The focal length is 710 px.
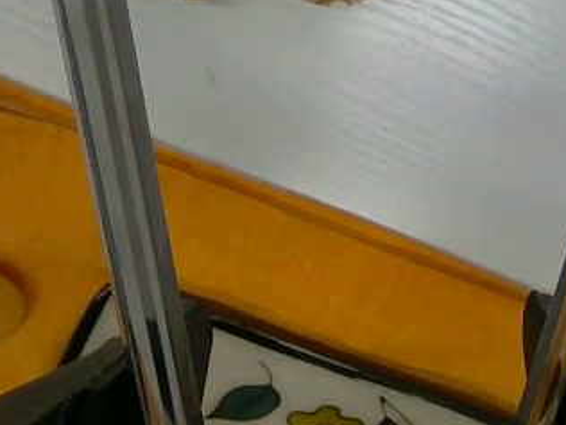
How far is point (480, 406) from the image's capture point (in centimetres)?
30.6

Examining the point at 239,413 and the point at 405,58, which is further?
the point at 239,413

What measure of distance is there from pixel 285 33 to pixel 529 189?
0.384 ft

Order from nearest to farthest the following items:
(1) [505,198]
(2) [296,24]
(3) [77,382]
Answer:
(3) [77,382], (2) [296,24], (1) [505,198]

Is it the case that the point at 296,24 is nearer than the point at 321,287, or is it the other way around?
the point at 296,24

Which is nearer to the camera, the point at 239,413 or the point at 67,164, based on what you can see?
the point at 67,164

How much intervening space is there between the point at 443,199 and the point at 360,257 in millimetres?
41

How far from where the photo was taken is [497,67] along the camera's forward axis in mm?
265

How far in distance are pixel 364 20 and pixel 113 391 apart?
0.620ft

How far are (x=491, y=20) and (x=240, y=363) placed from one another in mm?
165

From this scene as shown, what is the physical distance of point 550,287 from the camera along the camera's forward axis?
11.83 inches

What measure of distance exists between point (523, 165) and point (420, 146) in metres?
0.04

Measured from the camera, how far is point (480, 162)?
278 millimetres

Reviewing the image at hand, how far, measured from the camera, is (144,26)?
0.26 m

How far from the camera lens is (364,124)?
271mm

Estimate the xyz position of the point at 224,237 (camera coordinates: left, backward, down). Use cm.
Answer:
(2.1, -27.7, 1.0)

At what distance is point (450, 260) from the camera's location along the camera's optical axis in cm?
29.1

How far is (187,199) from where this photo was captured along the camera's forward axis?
0.892ft

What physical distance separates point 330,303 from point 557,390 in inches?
7.08

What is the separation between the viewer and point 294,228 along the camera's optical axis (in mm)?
279

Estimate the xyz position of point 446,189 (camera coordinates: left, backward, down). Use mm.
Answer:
(-67, -282, -9)

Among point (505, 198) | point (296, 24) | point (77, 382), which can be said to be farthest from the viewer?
point (505, 198)

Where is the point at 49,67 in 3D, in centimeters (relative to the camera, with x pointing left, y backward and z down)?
(8.0, -25.9, -5.0)
